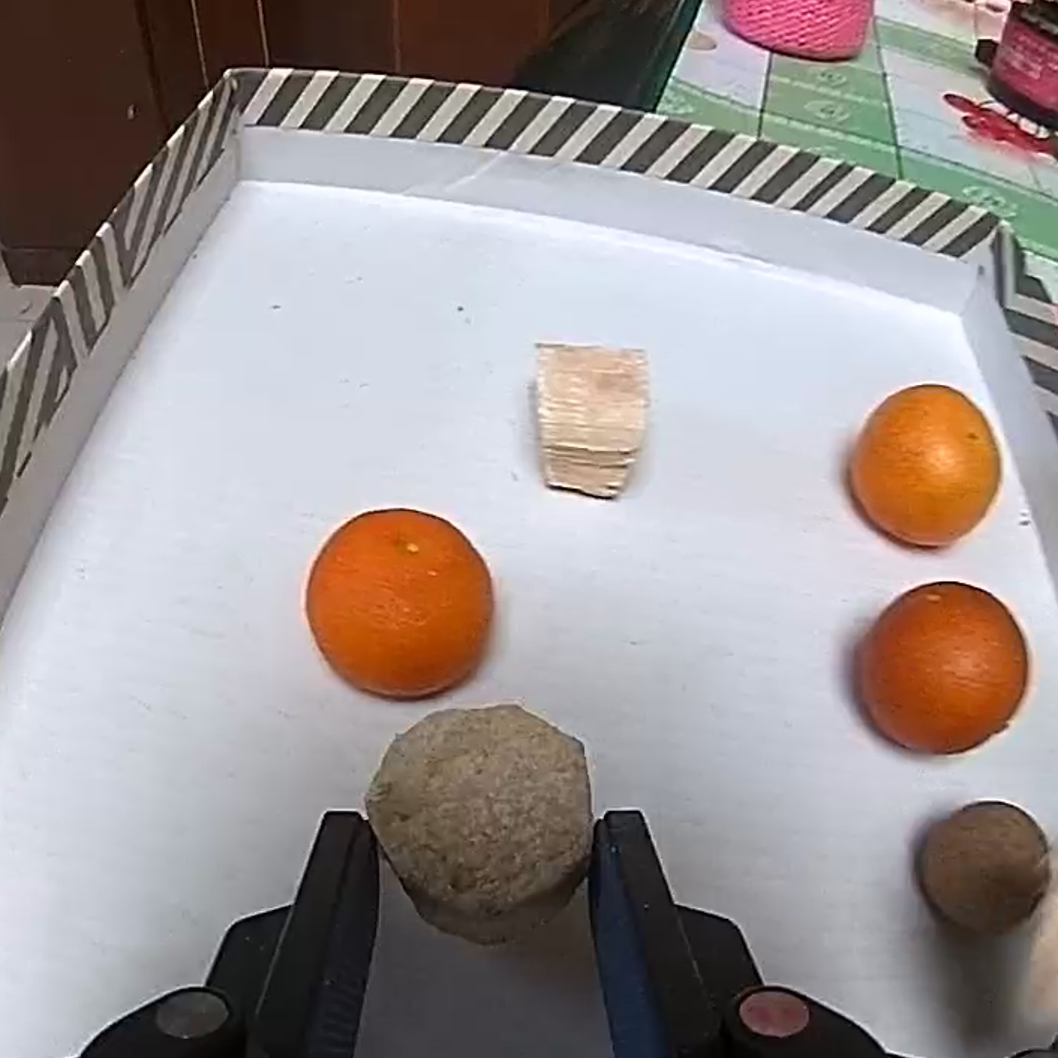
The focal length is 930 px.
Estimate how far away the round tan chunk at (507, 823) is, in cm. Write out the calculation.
Actual size: about 2.7 cm
Edge pixels: (376, 837), (592, 815)
Size in pixels = sqrt((592 - 376)^2 + (837 - 815)^2) = 217 px
Distance from the camera = focal length * actual size / size in pixels = 930 * 2.7 / 217 = 11.6 cm
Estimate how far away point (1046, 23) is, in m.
0.322
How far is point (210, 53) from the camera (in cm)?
114.8
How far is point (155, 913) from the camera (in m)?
0.129
